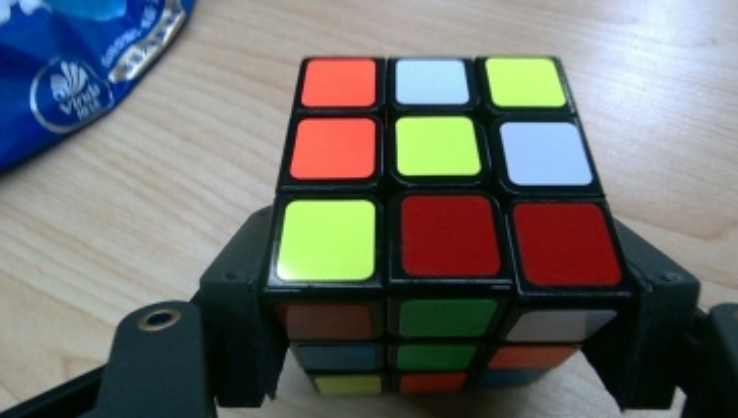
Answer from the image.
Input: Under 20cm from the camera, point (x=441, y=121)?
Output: Yes
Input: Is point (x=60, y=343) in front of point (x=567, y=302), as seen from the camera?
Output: No
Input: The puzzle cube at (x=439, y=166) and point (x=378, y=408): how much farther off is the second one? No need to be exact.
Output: ~4cm
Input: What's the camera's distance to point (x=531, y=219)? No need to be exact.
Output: ~7cm
